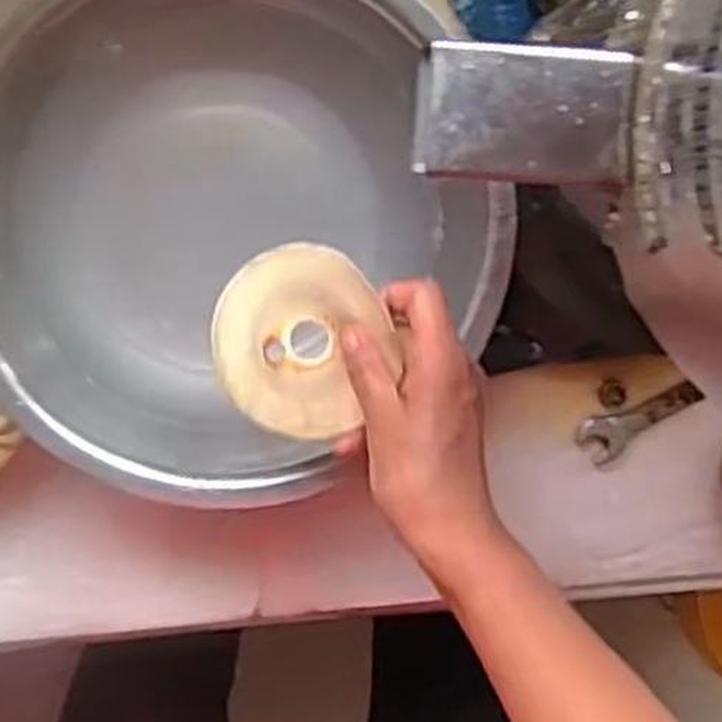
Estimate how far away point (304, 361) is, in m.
0.530
